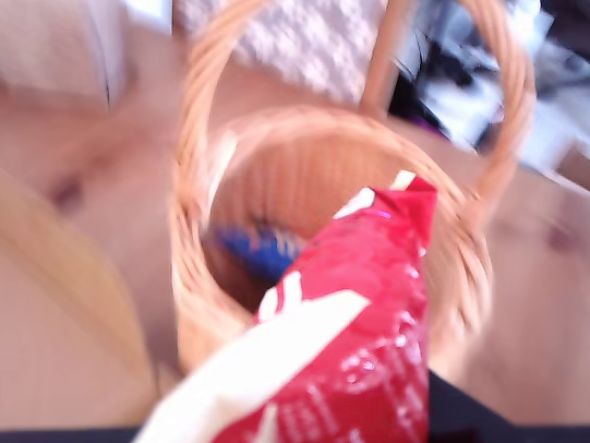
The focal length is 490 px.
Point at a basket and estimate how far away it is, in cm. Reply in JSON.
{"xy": [283, 167], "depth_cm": 37.2}
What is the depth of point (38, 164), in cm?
48.2
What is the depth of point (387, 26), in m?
0.549
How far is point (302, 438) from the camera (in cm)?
6.4
